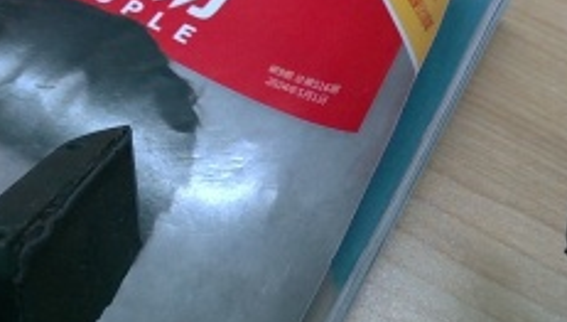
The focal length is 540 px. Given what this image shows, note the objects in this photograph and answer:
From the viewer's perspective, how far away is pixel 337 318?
0.384ft

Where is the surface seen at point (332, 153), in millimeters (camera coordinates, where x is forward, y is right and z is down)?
(129, 12, -2)

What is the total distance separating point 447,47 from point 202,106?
0.066 metres

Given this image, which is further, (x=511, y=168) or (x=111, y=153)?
(x=511, y=168)

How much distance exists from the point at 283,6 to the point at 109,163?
8.5cm

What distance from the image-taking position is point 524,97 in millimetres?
143

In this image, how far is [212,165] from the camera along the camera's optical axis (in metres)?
0.131

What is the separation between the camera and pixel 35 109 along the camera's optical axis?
14.1 centimetres

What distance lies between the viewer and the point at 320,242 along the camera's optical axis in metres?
0.120

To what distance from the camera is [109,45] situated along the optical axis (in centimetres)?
14.8

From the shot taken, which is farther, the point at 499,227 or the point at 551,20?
the point at 551,20

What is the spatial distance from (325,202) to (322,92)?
0.030 m

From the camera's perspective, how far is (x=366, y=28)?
5.68 inches

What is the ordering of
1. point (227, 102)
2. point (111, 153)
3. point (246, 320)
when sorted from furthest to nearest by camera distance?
point (227, 102) → point (246, 320) → point (111, 153)

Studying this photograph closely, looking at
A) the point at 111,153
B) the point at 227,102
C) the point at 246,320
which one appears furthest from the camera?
the point at 227,102

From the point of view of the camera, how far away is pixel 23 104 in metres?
0.141

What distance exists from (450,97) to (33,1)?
121 millimetres

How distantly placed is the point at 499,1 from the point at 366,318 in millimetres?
91

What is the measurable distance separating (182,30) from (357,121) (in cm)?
5.6

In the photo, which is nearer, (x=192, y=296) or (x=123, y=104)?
(x=192, y=296)

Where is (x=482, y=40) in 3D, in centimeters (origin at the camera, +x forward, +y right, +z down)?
(14.0, 5.4, -3.3)

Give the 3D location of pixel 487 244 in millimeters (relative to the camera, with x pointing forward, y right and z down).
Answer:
(127, 49, 20)

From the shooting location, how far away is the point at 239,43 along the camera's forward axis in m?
0.146
